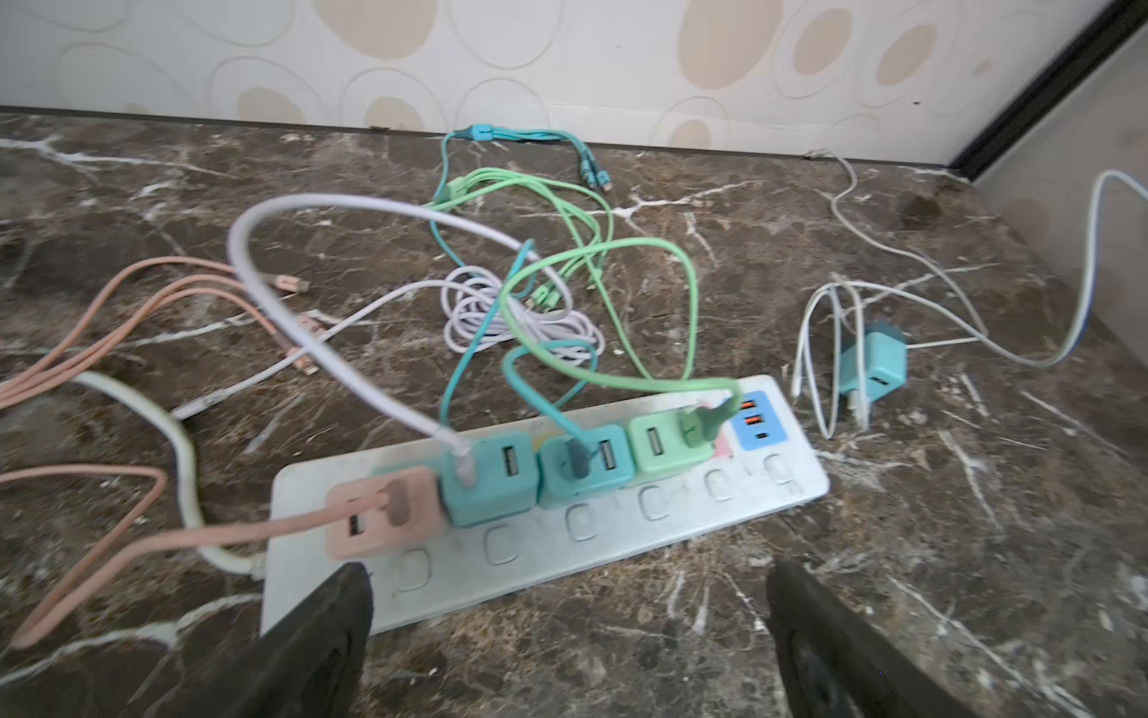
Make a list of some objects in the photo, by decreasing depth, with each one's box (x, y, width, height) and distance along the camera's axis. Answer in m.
- teal charging cable: [429, 124, 183, 143]; 0.404 m
- teal charger: [839, 323, 68, 79]; 0.293 m
- white charging cable: [171, 266, 434, 155]; 0.282 m
- white power strip: [261, 376, 568, 257]; 0.189 m
- green charger: [627, 409, 89, 77]; 0.187 m
- teal charger: [538, 425, 97, 84]; 0.178 m
- green charging cable: [498, 238, 243, 204]; 0.172 m
- teal charger: [440, 431, 100, 96]; 0.167 m
- pink charger: [326, 466, 123, 94]; 0.154 m

